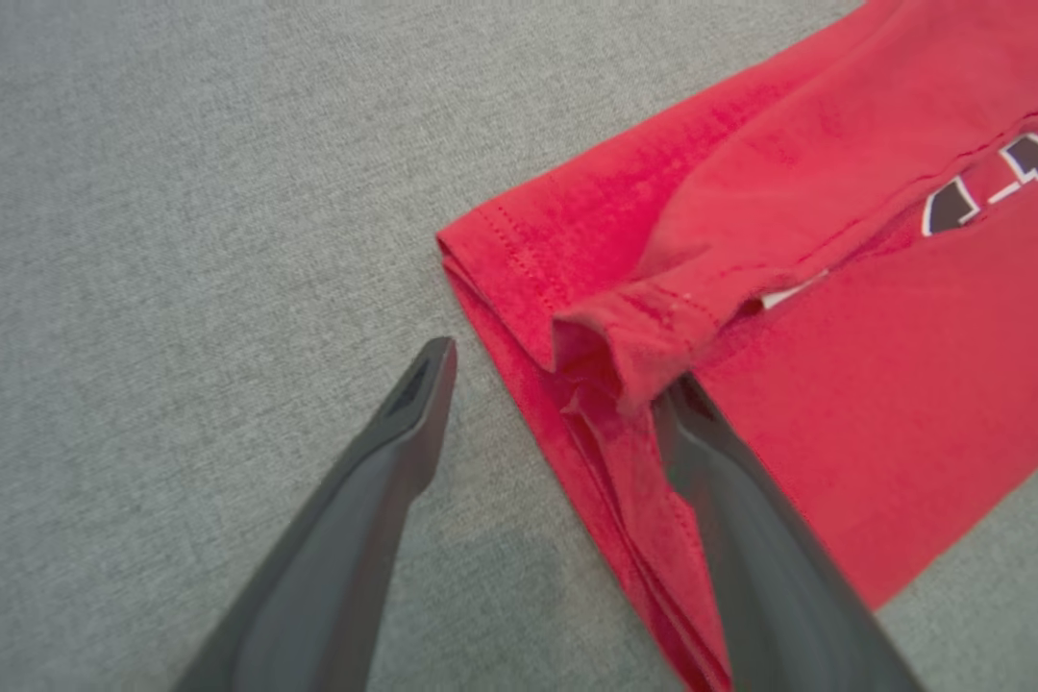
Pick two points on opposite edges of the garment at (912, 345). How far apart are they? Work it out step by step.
True size ≈ 14.8 cm
Edges: (757, 65), (999, 501)
Apparent size = √((999 - 757)² + (501 - 65)²) = 499 px
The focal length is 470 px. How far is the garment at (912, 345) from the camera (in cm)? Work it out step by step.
Distance from the camera = focal length · true size / apparent size = 470 · 14.8 / 499 = 13.9 cm
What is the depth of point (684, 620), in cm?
10.6
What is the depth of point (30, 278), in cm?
12.1
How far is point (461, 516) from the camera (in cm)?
11.1
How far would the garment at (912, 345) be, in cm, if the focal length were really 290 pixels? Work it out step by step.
Distance from the camera = focal length · true size / apparent size = 290 · 14.8 / 499 = 8.6 cm
